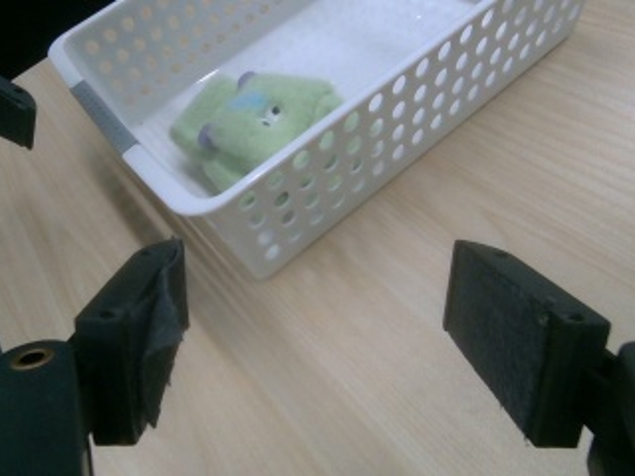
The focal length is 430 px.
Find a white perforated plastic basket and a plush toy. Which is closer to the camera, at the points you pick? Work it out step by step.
White perforated plastic basket: at (419, 58), depth ~ 19.2 cm
Plush toy: at (247, 114), depth ~ 24.3 cm
Depths: 19.2 < 24.3
Closer: white perforated plastic basket
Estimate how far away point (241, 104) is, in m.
0.249
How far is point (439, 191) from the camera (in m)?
0.244
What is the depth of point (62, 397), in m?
0.057
